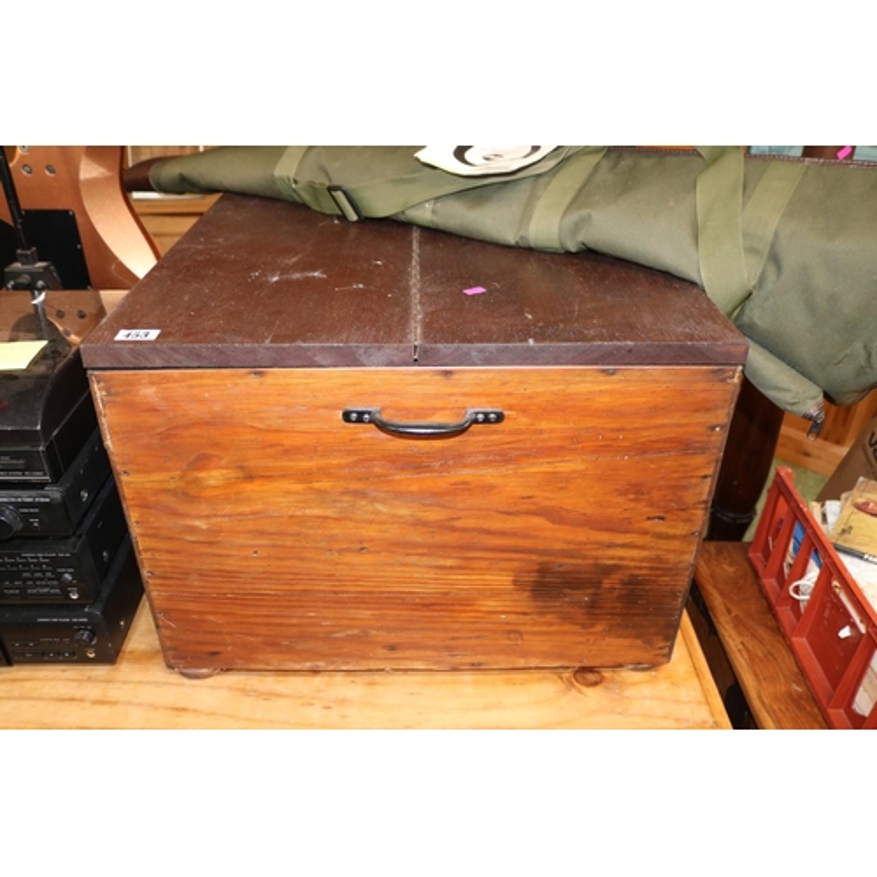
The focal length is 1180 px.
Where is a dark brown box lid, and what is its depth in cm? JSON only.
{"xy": [399, 300], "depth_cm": 117.2}
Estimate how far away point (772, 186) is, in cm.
121.7
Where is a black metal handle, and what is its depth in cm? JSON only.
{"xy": [423, 427], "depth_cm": 111.0}
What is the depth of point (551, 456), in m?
1.148
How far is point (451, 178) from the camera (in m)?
1.324
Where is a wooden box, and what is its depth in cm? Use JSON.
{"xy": [377, 500], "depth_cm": 116.8}
